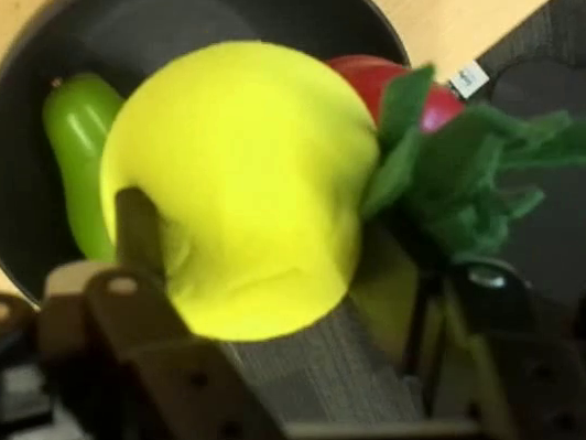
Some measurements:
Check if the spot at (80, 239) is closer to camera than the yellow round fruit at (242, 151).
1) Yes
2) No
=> 2
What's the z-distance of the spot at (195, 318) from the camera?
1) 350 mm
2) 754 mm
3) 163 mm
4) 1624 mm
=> 3
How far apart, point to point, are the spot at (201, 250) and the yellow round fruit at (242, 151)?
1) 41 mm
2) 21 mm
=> 2
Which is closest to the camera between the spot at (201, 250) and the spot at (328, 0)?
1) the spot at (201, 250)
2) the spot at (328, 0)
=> 1
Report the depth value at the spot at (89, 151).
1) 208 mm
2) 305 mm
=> 2
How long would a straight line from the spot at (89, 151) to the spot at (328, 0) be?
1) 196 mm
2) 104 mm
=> 2
